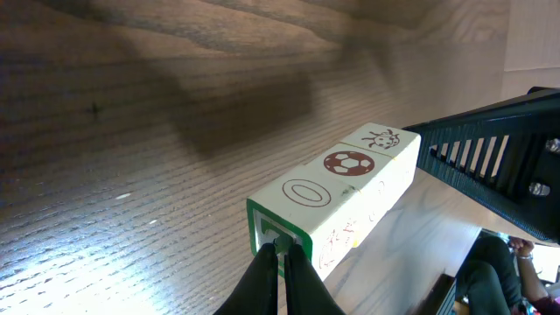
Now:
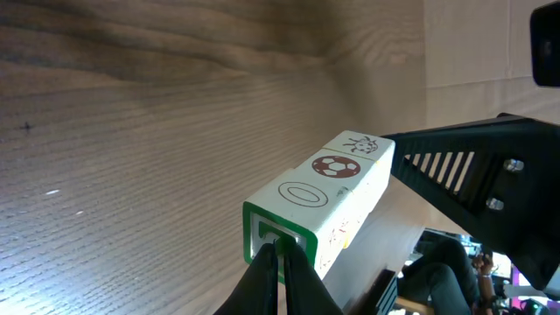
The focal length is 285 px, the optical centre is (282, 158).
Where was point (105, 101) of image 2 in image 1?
[186, 75]
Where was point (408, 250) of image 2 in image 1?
[464, 253]
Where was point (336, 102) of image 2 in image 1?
[422, 86]
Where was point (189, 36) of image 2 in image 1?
out of view
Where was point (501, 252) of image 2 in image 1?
moved
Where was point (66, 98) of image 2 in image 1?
[141, 70]
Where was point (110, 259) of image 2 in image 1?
[185, 277]
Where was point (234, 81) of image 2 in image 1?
[326, 56]
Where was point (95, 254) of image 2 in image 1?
[169, 272]
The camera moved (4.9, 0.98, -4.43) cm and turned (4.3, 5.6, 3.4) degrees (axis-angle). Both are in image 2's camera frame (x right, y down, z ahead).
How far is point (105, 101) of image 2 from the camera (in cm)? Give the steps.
In image 1: (186, 75)
Lens distortion: small
Corrected for the turn = (186, 75) rotated by (-4.3, -5.6, -3.4) degrees = (152, 102)
Disparity in x = 152 − 105 = 47 px
Pixels from centre = 152 − 282 = -130 px
Depth = (focal length × move right − pixels from centre × move ahead) / disparity = (285 × 4.9 − (-130) × (-4.43)) / 47 = (1396.5 − 575.9) / 47 = 820.6 / 47 = 17.5 cm
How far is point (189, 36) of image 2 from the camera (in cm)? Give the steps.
In image 1: out of view, so can't triangulate
Depth ≈ 21.0 cm
